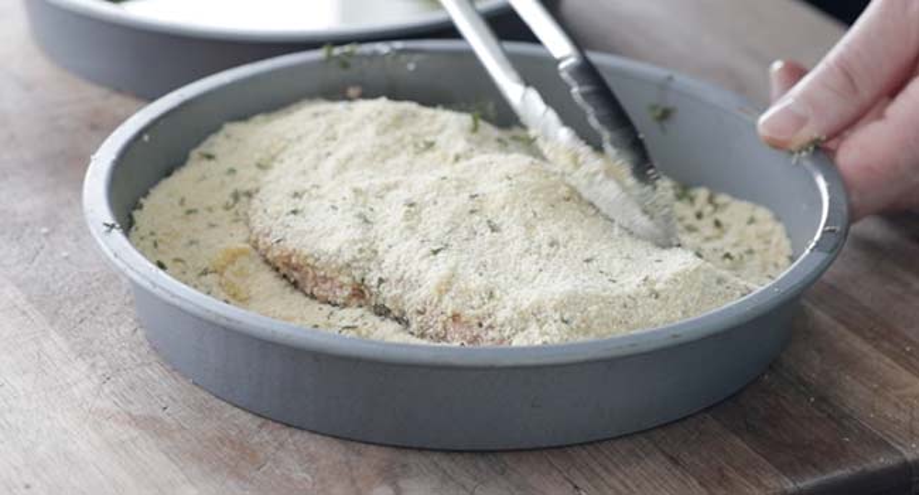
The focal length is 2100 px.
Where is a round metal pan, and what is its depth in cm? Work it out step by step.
Position in the image: (468, 375)
Opposite edges: (101, 245), (819, 273)
Span in the image = √((819 - 101)² + (273 - 245)²) = 719 px
Physical span ≈ 22.4 cm
Distance = focal length · physical span / span in the image = 2100 · 22.4 / 719 = 65.4 cm
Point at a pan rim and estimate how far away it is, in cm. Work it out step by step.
Position in the image: (434, 351)
Opposite edges: (89, 226), (830, 260)
Span in the image = √((830 - 89)² + (260 - 226)²) = 742 px
Physical span ≈ 22.9 cm
Distance = focal length · physical span / span in the image = 2100 · 22.9 / 742 = 64.8 cm
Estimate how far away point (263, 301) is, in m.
0.695
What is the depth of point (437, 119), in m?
0.783
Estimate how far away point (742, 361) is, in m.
0.668
